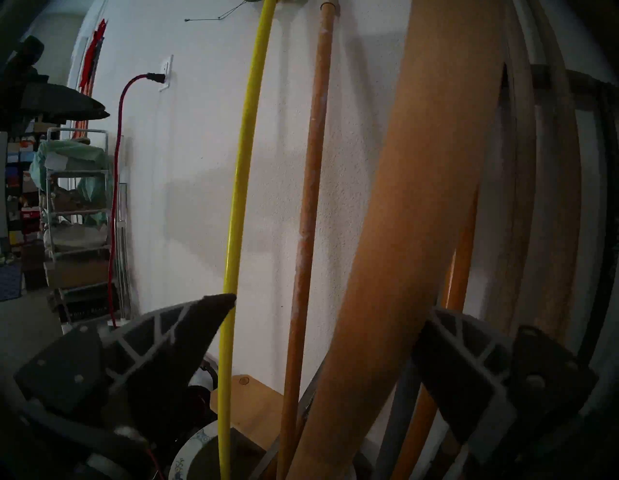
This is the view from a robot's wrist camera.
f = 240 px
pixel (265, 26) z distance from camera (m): 0.37
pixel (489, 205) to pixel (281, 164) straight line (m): 0.37
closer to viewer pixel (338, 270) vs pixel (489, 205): pixel (489, 205)
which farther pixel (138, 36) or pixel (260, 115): pixel (138, 36)
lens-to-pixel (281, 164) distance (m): 0.48
